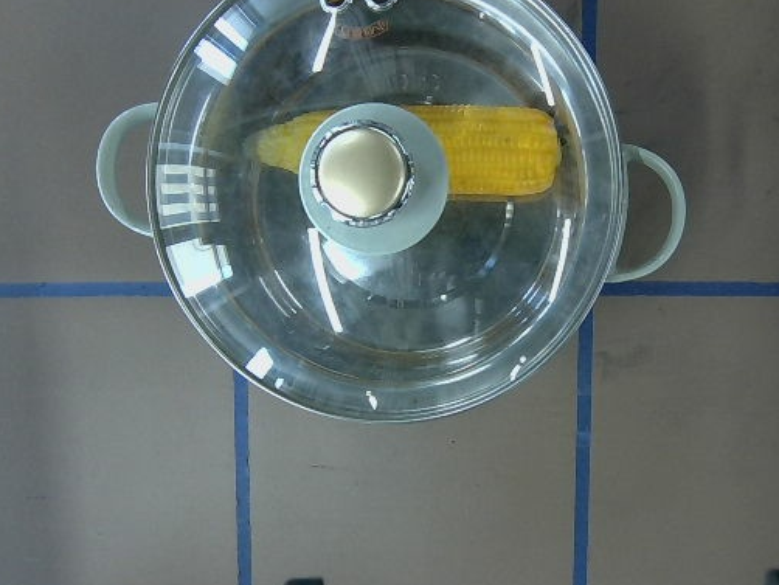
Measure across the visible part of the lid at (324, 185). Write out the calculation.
Real span ≈ 24.2 cm
Endpoints: (149, 185), (626, 185)
Span in pixels = 626 - 149 = 477 px
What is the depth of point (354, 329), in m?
0.45
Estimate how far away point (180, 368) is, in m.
0.51
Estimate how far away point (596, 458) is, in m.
0.51
